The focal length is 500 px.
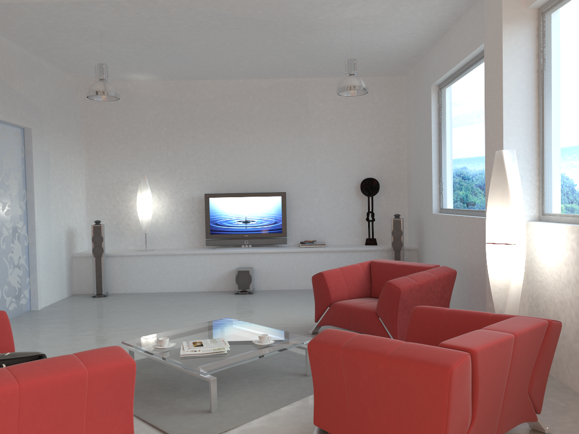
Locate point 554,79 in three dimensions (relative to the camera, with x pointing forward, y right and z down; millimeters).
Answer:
(4063, 2146, -1111)

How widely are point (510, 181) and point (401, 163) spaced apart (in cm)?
478

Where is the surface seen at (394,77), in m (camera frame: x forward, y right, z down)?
(8.53, 1.78, -2.37)

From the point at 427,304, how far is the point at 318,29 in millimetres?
3537

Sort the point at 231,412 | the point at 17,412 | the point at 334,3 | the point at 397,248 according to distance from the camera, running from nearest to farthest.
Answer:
the point at 17,412
the point at 231,412
the point at 334,3
the point at 397,248

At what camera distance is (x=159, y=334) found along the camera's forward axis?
14.2 ft

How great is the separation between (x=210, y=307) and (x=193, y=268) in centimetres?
139

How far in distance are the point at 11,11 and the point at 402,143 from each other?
5.93m

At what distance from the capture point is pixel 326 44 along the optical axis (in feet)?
22.0

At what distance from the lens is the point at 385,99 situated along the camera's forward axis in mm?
8547

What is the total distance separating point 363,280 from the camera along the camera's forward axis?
5.42 metres

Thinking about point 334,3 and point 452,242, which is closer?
point 334,3

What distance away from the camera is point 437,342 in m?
3.19

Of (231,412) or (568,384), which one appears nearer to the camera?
(231,412)

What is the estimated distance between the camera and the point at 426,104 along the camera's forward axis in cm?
730

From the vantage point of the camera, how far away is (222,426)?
10.3 feet

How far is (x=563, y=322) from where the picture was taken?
3769mm

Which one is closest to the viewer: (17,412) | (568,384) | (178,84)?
(17,412)

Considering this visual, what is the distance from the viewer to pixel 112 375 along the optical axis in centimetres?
245

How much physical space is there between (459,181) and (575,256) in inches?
113

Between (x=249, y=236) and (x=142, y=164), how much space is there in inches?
87.6

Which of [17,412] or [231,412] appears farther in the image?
[231,412]

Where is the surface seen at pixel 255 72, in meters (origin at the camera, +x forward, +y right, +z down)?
(8.08, -0.55, -2.33)
